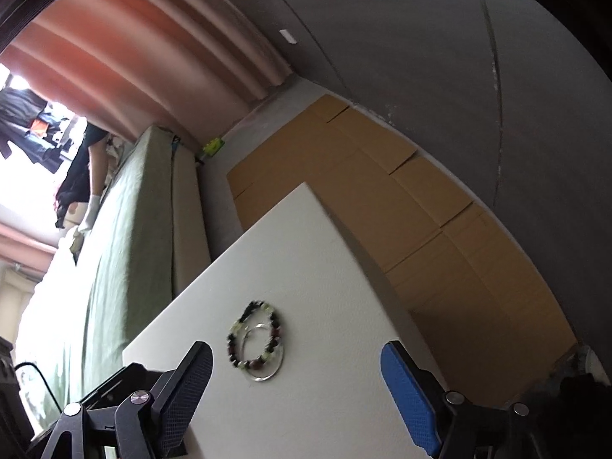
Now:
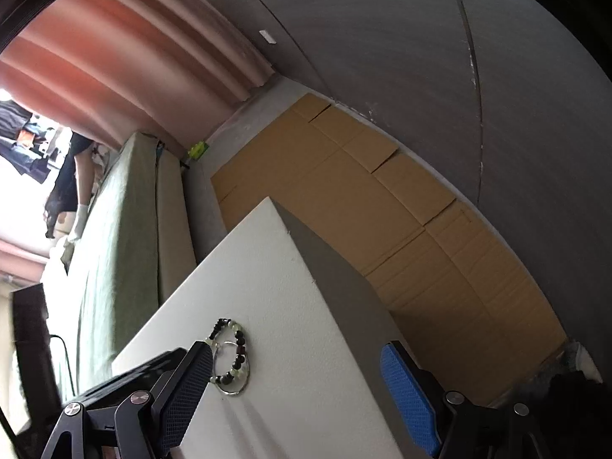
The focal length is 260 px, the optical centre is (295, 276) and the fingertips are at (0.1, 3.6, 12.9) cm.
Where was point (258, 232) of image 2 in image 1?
[293, 216]
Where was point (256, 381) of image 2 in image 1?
[290, 365]
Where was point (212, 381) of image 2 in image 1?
[240, 367]
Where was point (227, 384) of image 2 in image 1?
[257, 369]
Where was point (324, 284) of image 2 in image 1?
[365, 267]
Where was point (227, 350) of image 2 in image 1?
[258, 334]
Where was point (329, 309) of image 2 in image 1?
[372, 290]
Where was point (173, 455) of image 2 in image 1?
[187, 448]
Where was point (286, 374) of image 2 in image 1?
[324, 357]
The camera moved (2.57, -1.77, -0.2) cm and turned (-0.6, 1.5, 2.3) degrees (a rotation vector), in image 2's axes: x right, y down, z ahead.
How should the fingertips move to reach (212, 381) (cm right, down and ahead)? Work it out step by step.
Match in image 1: (240, 367)
Lens distortion: too large to triangulate
Depth by eye ≈ 22.1 cm
Right of the camera ≈ -7.7 cm
Down from the camera ≈ 9.9 cm
Offset = (right, down, depth) − fingertips = (-7.7, 9.9, 22.1) − (0.1, 3.6, 12.9) = (-7.8, 6.3, 9.2) cm
Between the fingers? no
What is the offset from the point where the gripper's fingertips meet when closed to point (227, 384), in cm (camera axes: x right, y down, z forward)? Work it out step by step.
Match in image 1: (257, 369)
Lens distortion: too large to triangulate
Depth by eye ≈ 21.5 cm
Right of the camera ≈ -6.1 cm
Down from the camera ≈ 9.8 cm
Offset = (right, down, depth) − fingertips = (-6.1, 9.8, 21.5) − (0.1, 3.6, 12.9) = (-6.2, 6.2, 8.6) cm
Between the fingers? no
